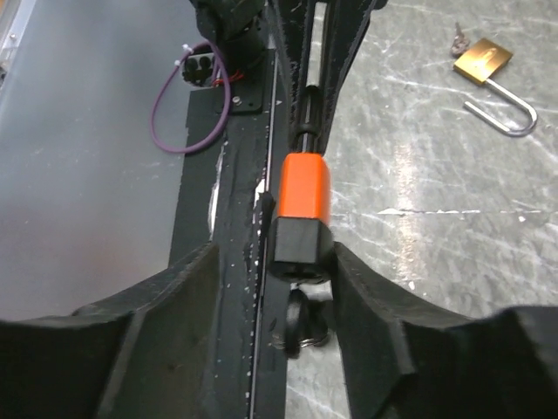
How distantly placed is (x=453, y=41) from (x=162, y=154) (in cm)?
43.8

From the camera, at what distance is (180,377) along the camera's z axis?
103 millimetres

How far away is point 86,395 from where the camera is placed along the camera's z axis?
0.060 metres

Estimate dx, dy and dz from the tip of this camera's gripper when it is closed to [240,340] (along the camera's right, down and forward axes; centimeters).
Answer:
(-4.5, 13.0, 23.5)

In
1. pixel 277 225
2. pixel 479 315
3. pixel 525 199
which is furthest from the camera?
pixel 525 199

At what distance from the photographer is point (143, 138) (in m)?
0.508

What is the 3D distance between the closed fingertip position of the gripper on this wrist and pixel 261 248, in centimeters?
27.3

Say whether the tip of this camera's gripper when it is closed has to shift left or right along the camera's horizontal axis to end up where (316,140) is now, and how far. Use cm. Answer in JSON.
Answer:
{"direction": "right", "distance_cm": 1.8}

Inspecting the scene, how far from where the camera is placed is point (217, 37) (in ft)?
1.439

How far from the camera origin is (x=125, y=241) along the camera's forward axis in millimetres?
453

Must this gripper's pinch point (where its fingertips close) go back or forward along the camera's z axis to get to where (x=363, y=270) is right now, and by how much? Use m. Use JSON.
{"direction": "back", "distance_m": 0.040}

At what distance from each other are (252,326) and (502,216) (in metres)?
0.306

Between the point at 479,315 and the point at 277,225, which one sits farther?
the point at 479,315

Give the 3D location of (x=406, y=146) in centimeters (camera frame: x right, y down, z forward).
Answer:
(15.2, -7.7, 43.0)

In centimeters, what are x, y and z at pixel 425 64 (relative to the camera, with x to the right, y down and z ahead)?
(19.1, -19.6, 46.6)

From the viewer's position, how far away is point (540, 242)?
36.3cm

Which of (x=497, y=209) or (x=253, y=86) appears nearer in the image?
(x=497, y=209)

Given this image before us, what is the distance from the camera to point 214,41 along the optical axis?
44.9 centimetres

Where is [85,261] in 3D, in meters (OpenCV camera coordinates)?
(-0.266, 0.072, 0.454)

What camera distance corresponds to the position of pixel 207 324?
134 mm

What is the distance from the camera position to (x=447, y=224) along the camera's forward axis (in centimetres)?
38.7

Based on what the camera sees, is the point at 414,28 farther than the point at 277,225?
Yes

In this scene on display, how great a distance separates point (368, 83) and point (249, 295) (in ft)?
1.061

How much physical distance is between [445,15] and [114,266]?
575 millimetres

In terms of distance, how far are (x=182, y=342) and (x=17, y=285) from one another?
1.624ft

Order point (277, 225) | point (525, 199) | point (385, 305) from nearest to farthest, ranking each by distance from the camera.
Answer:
point (385, 305), point (277, 225), point (525, 199)

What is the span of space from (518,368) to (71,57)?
754mm
